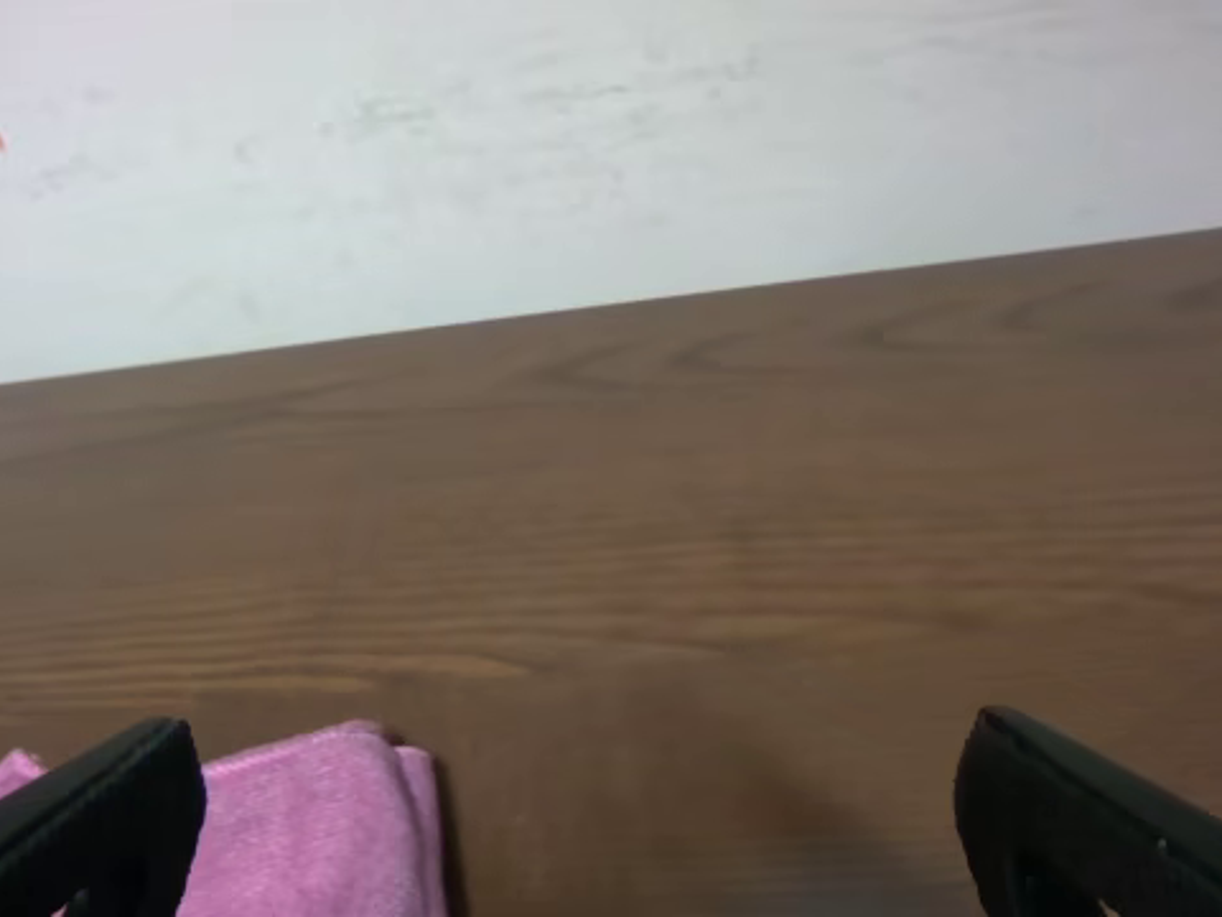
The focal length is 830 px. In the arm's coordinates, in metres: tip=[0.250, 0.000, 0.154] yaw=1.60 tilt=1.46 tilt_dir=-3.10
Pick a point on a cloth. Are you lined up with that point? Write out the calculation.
Cloth: at (316, 849)
Where the gripper would land, going straight down: below the image
Offset right in the image ≈ -0.088 m
Offset up in the image ≈ 0.080 m
Image right, in the arm's axes = (cos(yaw), sin(yaw)) = (cos(1.60), sin(1.60)) = (-0.029, 1.000)
Image up, in the arm's axes = (-sin(yaw), cos(yaw)) = (-1.000, -0.029)
Move = offset right · image right + offset up · image up = -0.088 · (-0.029, 1.000) + 0.080 · (-1.000, -0.029) = (-0.077, -0.090) m
New position = tip + move = (0.250, 0.000) + (-0.077, -0.090) = (0.173, -0.090) m
Distance to move = √((-0.077)² + (-0.090)²) = 0.118 m
Lined up (within 0.02 m)? 0.118 ≥ 0.02, so no
